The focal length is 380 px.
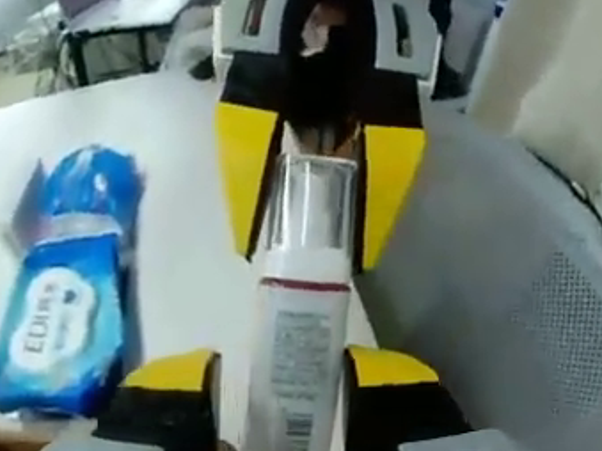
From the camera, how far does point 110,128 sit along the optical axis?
20.68 inches

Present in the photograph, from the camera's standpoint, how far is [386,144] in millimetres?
117

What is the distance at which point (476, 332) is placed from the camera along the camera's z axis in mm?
259

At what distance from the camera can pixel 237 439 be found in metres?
0.24

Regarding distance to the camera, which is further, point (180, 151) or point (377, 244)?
point (180, 151)

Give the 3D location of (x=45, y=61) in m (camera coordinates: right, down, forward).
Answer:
(-1.686, -1.040, 1.872)

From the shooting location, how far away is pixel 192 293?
325mm

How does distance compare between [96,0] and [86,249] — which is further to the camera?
[96,0]

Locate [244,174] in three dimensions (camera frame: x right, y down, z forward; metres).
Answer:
(-0.018, -0.016, 0.114)

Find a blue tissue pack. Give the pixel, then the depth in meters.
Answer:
[70, 295], 0.275 meters

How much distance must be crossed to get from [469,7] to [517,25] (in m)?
0.95

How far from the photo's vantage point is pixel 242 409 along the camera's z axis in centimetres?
25.3

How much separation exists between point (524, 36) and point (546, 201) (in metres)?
0.12

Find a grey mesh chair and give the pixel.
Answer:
[570,366]

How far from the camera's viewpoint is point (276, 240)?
0.11 meters

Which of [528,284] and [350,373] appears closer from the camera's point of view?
[350,373]

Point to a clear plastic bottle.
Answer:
(295, 348)

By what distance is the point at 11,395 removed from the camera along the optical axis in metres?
0.20

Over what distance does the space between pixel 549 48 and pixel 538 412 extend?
0.25 meters

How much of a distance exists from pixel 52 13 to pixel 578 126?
2.42 metres
